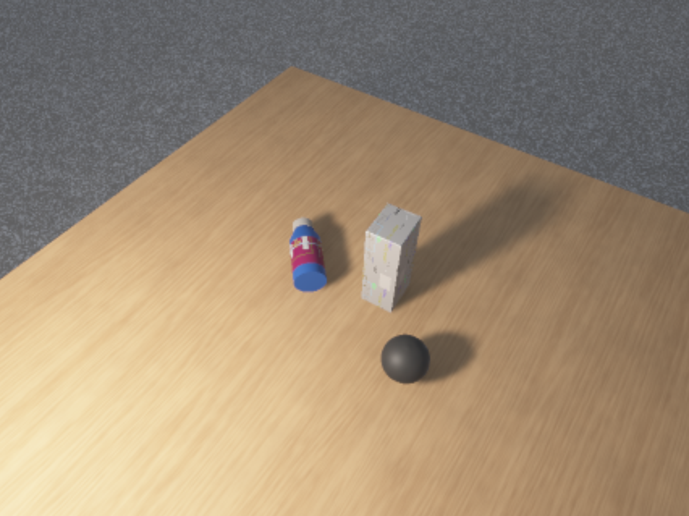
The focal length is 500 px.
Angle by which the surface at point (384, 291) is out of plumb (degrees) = 0
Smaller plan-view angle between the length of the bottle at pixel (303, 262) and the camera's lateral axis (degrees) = 81
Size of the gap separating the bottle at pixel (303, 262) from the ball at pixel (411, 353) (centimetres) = 12
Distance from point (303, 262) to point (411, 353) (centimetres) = 19
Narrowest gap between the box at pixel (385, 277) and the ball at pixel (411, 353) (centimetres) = 5
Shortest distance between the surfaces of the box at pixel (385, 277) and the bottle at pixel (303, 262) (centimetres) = 5
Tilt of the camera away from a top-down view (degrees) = 39
